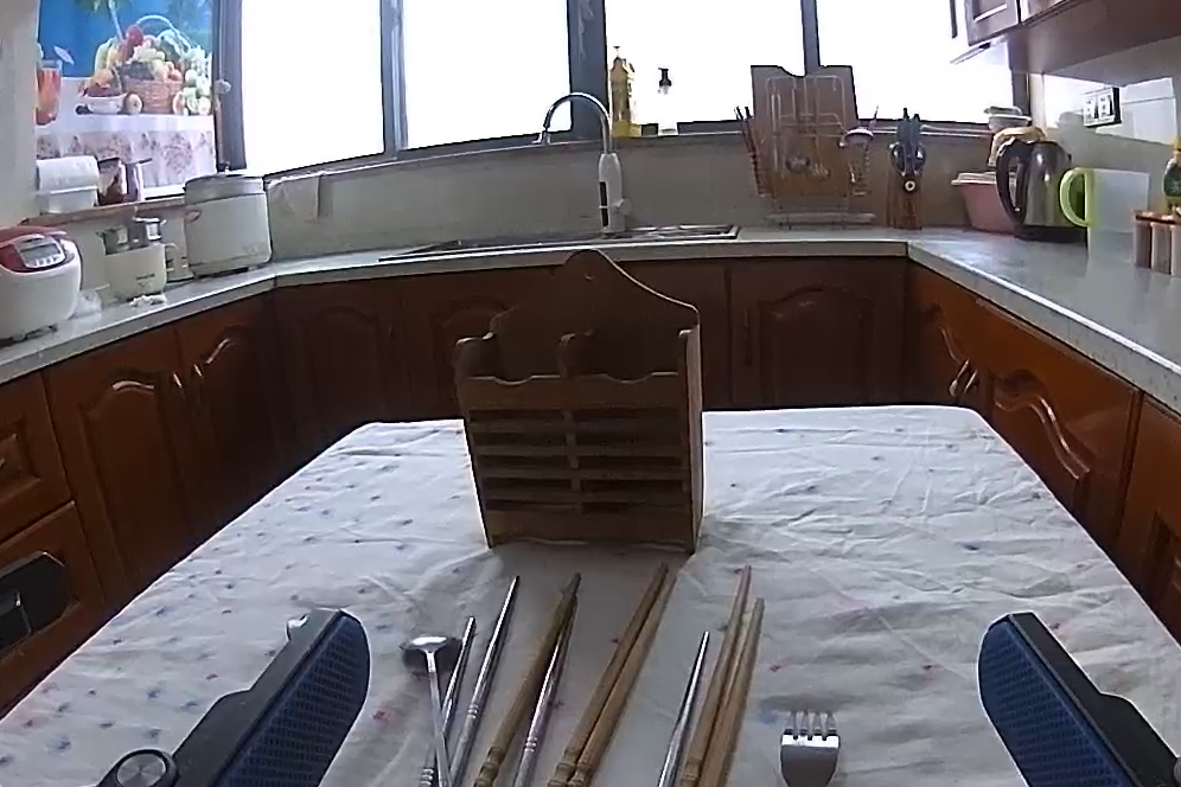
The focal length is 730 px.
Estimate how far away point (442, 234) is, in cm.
171.8
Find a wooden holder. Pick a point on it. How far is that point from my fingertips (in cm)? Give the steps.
Where the fingertips would meet: at (675, 602), depth ≈ 12.9 cm
Wooden holder: at (580, 395), depth ≈ 37.4 cm
Forward = object depth − fingertip depth = 37.4 − 12.9 = 24.5 cm
Right of the fingertips ≈ -4.7 cm
Down from the fingertips ≈ -4.0 cm
Distance = √(forward² + right² + down²) = √(24.5² + (-4.7)² + (-4.0)²) = 25.3 cm
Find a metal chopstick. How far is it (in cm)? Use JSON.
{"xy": [691, 695], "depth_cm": 27.1}
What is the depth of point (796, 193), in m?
1.48
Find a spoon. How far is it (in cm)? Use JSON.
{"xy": [428, 652], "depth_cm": 29.5}
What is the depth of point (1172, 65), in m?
0.94
